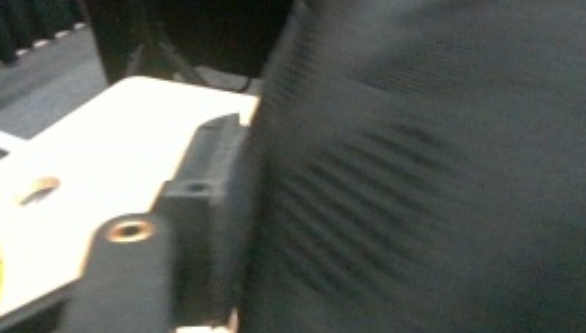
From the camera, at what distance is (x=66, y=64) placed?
217.7 centimetres

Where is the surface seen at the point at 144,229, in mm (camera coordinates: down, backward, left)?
(11, -80, 25)

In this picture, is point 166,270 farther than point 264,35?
No

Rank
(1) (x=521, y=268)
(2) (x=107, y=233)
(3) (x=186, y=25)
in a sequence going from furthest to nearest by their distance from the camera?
(3) (x=186, y=25) → (2) (x=107, y=233) → (1) (x=521, y=268)

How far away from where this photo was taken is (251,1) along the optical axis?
3.889ft

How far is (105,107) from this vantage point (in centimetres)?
60.9

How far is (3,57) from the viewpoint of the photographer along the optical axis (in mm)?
2168

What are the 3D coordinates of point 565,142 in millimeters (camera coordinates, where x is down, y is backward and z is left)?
(-3, -58, -33)

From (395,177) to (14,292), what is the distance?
15.97 inches

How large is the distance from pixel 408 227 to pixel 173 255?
38 millimetres

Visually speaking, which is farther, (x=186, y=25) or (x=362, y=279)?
(x=186, y=25)

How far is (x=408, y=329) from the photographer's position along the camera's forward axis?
5.8 cm

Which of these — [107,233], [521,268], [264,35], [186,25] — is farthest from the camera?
[186,25]

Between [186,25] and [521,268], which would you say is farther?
[186,25]

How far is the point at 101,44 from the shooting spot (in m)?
1.478

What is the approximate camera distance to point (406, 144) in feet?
0.216

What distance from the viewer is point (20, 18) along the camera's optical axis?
7.249ft

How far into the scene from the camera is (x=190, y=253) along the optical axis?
0.087 metres

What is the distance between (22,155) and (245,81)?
127.7 centimetres

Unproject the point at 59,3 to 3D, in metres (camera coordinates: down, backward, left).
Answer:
(-0.860, -2.387, 1.227)

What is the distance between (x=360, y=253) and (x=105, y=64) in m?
1.623

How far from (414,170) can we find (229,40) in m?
1.309

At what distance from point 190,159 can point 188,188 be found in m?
0.011
